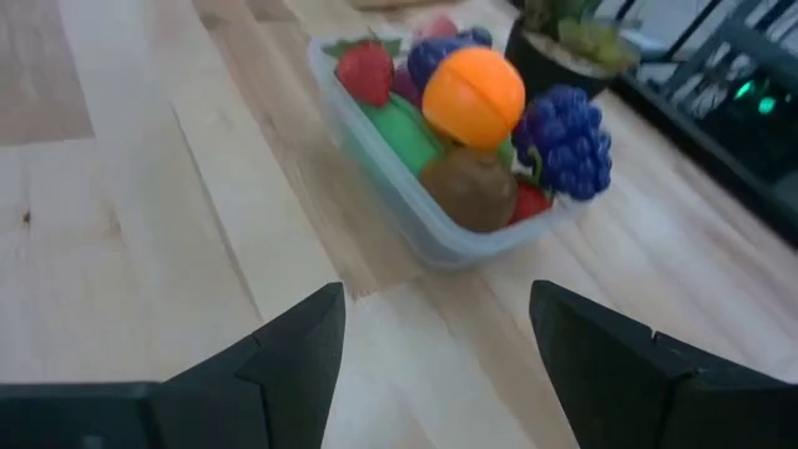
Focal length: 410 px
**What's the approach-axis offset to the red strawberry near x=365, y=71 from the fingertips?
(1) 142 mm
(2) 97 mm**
1

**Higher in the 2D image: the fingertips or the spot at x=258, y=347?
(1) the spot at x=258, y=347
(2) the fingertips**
2

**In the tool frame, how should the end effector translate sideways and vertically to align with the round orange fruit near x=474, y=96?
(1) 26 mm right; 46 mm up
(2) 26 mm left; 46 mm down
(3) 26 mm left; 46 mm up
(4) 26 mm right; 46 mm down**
1

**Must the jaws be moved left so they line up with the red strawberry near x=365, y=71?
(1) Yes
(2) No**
1

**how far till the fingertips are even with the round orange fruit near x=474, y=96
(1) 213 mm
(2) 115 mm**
2

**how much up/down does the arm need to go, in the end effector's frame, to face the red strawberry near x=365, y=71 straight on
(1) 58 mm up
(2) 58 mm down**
1

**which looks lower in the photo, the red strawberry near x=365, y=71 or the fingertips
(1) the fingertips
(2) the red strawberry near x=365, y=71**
1

